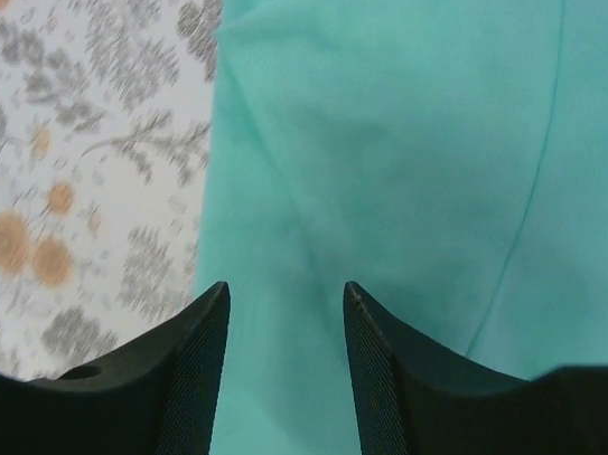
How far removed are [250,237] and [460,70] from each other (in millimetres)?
111

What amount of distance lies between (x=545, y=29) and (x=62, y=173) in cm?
24.7

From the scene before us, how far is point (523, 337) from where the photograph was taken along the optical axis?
0.163m

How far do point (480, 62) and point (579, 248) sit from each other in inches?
3.01

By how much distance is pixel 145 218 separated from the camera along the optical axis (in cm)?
22.9

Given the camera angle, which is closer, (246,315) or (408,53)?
(408,53)

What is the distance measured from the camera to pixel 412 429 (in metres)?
0.065

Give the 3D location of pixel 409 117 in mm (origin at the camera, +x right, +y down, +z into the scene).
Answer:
(41, -43, 175)

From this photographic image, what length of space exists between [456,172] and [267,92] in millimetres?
88

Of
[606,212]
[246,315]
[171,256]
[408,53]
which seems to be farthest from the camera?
[171,256]

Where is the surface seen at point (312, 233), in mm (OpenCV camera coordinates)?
(4, 2, 191)

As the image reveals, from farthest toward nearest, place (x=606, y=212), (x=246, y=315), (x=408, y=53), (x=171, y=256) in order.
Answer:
(x=171, y=256) > (x=246, y=315) > (x=408, y=53) > (x=606, y=212)

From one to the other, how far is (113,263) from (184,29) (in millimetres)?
128

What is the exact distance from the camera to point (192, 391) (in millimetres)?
91

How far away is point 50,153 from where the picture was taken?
0.253 metres

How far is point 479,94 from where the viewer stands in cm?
16.6

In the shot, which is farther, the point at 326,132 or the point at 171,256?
the point at 171,256

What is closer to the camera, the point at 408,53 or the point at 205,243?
the point at 408,53

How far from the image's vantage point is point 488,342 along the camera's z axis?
16.5 cm

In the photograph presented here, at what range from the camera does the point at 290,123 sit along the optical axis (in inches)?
7.57

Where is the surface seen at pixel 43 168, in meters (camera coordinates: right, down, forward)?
(-0.156, -0.035, 0.256)

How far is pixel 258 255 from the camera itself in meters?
0.201

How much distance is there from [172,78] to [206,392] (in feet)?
0.558
